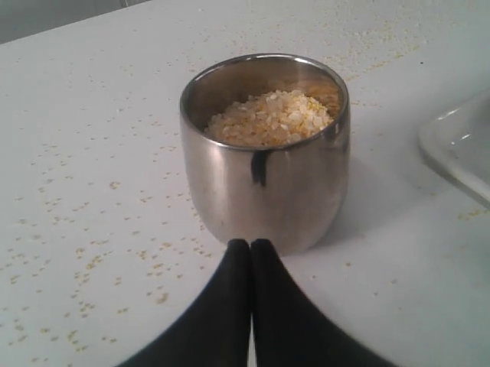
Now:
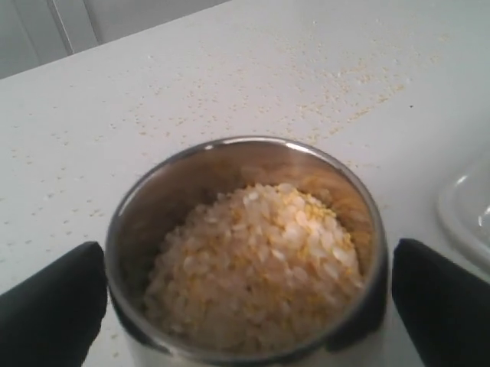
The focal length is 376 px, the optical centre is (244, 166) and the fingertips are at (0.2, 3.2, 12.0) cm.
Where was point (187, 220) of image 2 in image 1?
[226, 110]
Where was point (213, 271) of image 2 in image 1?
[241, 135]
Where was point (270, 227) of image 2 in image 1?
[282, 113]
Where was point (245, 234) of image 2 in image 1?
[264, 117]
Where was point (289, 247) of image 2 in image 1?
[292, 124]
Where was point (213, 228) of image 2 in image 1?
[243, 113]
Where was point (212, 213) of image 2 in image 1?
[244, 105]
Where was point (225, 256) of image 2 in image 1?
[250, 127]
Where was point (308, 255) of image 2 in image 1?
[303, 128]
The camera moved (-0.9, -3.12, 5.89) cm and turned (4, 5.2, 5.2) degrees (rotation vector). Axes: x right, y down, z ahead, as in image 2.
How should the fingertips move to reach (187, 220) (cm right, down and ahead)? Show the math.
Same point in image 1: (226, 110)
Lens distortion: small
Without the rotation = (226, 110) rotated by (-4, -5.2, -5.2) degrees = (188, 140)
Shift in y = 140 - 220 = -80 px
Pixels from centre = 140 - 166 = -26 px
Depth = (focal length * move down - pixels from centre * move ahead) / shift = (376 * (-3.12) - (-26) * 5.89) / (-80) = (-1173.12 - (-153.14)) / (-80) = -1019.98 / (-80) = 12.7 cm
Right of the camera = (x - centre x) * depth / focal length = (187 - 244) * 12.7 / 376 = -1.9 cm
Down from the camera = (y - centre y) * depth / focal length = (220 - 166) * 12.7 / 376 = 1.8 cm
From the fingertips = (right, down, depth) - fingertips = (-1.9, 1.8, 12.7) - (0.2, 3.2, 12.0) = (-2.1, -1.4, 0.7) cm
Between the fingers? maybe
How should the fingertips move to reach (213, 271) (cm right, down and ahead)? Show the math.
Same point in image 1: (241, 135)
Lens distortion: small
Without the rotation = (241, 135) rotated by (-4, -5.2, -5.2) degrees = (205, 163)
Shift in y = 163 - 271 = -108 px
Pixels from centre = 163 - 166 = -3 px
Depth = (focal length * move down - pixels from centre * move ahead) / shift = (376 * (-3.12) - (-3) * 5.89) / (-108) = (-1173.12 - (-17.67)) / (-108) = -1155.45 / (-108) = 10.7 cm
Right of the camera = (x - centre x) * depth / focal length = (213 - 244) * 10.7 / 376 = -0.9 cm
Down from the camera = (y - centre y) * depth / focal length = (271 - 166) * 10.7 / 376 = 3.0 cm
From the fingertips = (right, down, depth) - fingertips = (-0.9, 3.0, 10.7) - (0.2, 3.2, 12.0) = (-1.1, -0.2, -1.3) cm
Between the fingers? yes
